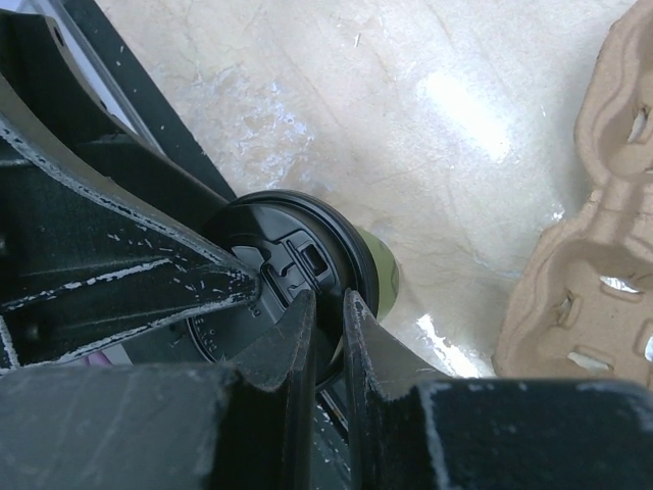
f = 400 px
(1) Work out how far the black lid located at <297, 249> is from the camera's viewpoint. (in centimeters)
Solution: Looks like 15.1 centimeters.
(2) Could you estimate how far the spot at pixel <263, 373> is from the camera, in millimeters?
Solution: It's roughly 75 millimeters from the lens.
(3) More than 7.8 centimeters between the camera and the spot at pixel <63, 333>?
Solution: yes
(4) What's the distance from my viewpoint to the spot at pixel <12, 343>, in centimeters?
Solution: Estimated at 11.7 centimeters.
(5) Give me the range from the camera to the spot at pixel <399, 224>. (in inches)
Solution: Depth: 10.3 inches.
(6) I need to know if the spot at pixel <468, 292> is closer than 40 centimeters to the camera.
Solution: yes
